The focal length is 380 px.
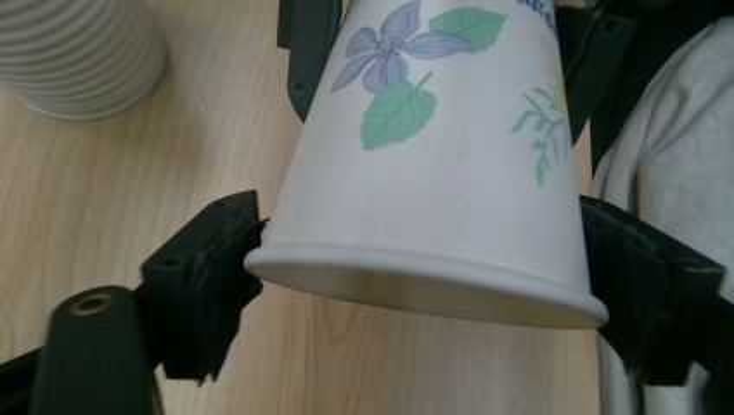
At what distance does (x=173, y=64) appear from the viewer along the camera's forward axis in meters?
0.184

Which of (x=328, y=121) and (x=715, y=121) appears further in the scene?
(x=715, y=121)

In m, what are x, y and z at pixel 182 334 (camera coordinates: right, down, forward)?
(-0.032, 0.023, 0.066)

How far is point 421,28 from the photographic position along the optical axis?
0.064 m

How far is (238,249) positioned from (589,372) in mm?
176

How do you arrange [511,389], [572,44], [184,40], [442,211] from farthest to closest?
1. [184,40]
2. [511,389]
3. [572,44]
4. [442,211]

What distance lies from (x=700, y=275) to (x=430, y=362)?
0.400 ft

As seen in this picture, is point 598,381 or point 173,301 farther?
point 598,381

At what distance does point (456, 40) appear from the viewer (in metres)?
0.062

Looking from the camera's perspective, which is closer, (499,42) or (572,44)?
(499,42)

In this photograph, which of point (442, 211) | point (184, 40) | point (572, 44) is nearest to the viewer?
point (442, 211)

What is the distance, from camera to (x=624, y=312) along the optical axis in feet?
0.232

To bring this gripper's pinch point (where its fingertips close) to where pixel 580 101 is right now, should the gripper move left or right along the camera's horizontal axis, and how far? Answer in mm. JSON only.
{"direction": "right", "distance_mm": 43}

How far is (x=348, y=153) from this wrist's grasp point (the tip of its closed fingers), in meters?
0.055

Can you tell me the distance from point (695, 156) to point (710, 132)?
1.6 centimetres

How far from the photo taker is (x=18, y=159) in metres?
0.164

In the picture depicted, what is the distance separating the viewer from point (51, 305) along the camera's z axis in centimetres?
15.1

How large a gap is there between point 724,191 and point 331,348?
185 mm

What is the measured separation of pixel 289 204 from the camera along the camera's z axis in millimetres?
66

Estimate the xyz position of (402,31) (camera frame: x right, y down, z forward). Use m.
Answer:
(0.007, -0.031, 0.065)

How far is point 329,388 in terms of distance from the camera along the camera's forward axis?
0.515 feet

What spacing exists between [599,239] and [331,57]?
67 millimetres

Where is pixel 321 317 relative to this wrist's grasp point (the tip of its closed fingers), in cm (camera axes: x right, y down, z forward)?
(-3.0, 4.2, 5.1)

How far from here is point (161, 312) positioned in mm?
65

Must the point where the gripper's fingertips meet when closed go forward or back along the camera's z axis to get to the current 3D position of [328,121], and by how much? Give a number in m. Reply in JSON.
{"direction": "back", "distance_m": 0.044}

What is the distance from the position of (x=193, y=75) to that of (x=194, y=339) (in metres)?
0.157

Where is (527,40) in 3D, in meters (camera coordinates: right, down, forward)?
(0.028, -0.029, 0.065)
